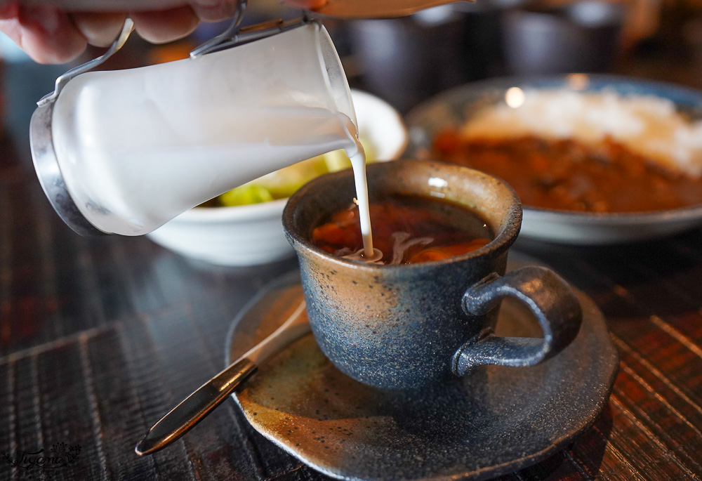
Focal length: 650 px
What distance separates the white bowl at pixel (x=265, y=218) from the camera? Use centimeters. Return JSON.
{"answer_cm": 30.9}
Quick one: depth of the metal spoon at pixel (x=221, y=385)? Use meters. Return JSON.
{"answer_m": 0.233}
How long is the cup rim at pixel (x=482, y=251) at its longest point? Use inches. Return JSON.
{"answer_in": 3.1}
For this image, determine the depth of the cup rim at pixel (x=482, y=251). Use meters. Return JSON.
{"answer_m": 0.205}
